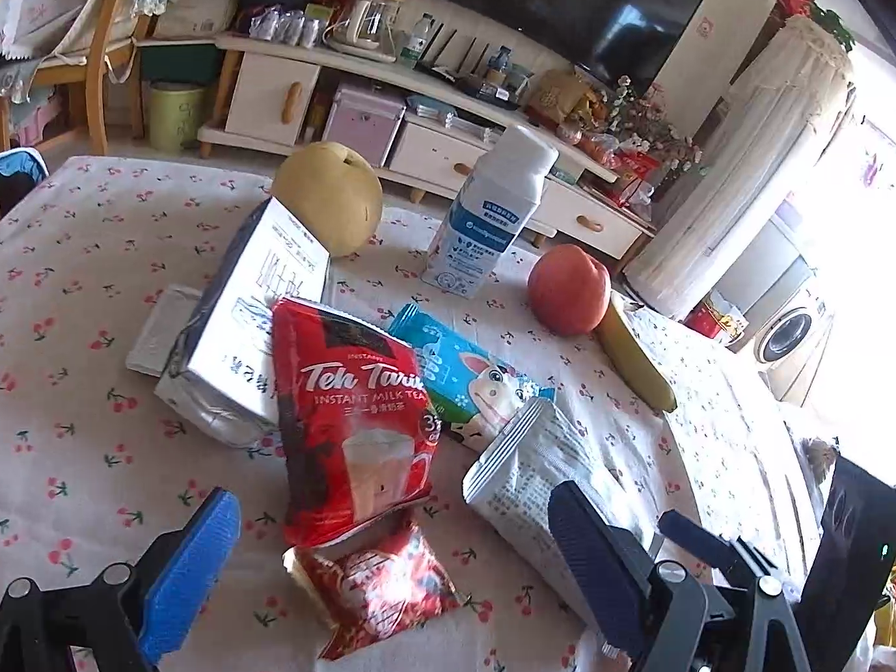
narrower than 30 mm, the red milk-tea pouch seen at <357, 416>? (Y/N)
N

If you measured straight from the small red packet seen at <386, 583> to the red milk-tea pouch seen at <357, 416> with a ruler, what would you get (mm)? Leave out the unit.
68

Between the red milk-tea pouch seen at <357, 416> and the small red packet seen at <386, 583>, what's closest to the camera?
small red packet

